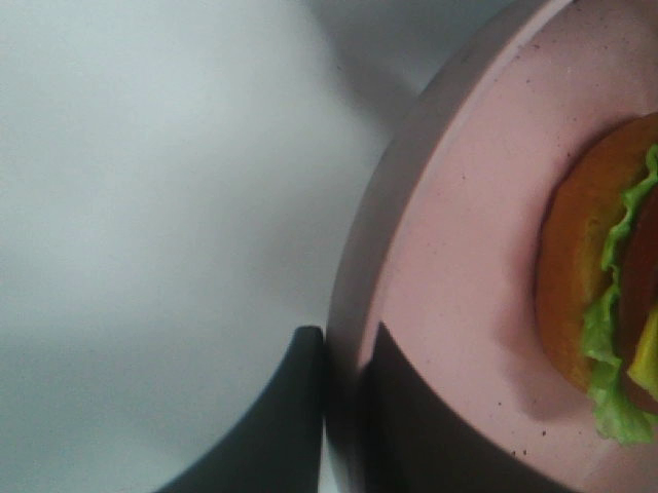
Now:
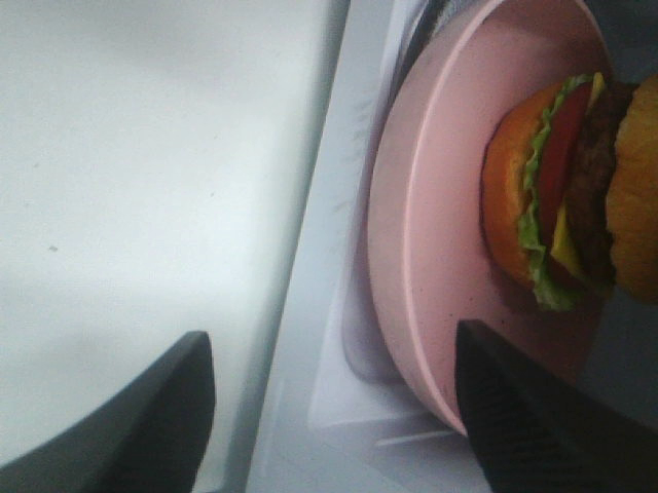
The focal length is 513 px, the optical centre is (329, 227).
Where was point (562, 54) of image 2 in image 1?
out of view
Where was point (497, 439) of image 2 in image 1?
on the gripper
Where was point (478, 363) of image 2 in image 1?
on the gripper
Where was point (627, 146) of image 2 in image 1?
out of view
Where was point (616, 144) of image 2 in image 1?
out of view
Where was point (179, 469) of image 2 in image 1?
on the gripper
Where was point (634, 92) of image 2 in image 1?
out of view
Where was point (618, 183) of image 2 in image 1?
out of view
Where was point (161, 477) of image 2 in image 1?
on the gripper
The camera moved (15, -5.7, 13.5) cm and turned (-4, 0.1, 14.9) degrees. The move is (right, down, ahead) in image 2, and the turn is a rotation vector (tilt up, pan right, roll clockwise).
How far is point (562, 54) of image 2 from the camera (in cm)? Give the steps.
In image 1: out of view, so can't triangulate
Estimated depth ~ 27.7 cm
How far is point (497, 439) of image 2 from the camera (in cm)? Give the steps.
In image 1: it moves with the camera, so can't triangulate
Estimated depth ~ 9.2 cm
